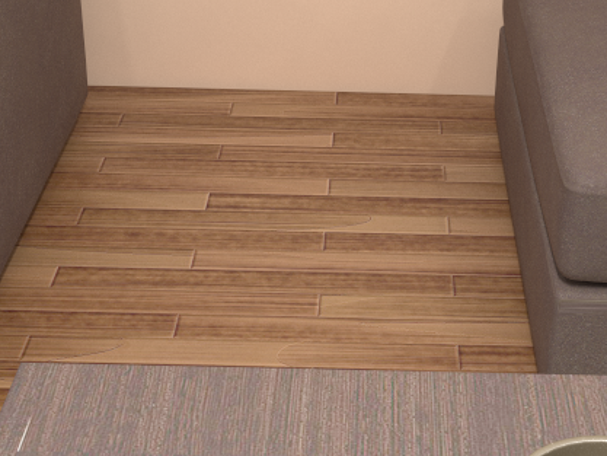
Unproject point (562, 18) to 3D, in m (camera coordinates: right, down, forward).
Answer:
(0.54, -0.43, 2.63)

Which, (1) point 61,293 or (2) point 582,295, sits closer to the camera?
(2) point 582,295

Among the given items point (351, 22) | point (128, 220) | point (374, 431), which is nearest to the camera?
point (374, 431)

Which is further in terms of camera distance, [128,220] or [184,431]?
[128,220]

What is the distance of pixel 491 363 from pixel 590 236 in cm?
48

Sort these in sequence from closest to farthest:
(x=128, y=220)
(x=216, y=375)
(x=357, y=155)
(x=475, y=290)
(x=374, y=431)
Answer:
1. (x=374, y=431)
2. (x=216, y=375)
3. (x=475, y=290)
4. (x=128, y=220)
5. (x=357, y=155)

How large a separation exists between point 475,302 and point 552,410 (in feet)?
3.94

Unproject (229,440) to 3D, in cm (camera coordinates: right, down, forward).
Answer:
(-8, 24, 150)

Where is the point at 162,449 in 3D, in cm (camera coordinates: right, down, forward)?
(-16, 25, 148)

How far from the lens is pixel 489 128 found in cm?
344

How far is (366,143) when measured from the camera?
337cm

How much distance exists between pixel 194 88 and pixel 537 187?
1.47m

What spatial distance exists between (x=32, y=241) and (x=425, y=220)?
0.90 m

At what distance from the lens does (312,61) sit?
3.61 metres

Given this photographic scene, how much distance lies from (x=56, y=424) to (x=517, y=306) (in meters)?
1.40

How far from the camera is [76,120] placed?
3493 millimetres

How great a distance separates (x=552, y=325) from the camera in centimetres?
225

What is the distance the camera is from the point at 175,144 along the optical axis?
3366 mm

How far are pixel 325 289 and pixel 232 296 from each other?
0.65 ft

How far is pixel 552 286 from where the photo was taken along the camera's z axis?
7.40 ft

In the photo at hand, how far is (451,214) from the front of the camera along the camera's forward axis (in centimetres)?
305

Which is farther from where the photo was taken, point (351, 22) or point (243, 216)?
point (351, 22)

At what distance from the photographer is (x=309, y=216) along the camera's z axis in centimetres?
304
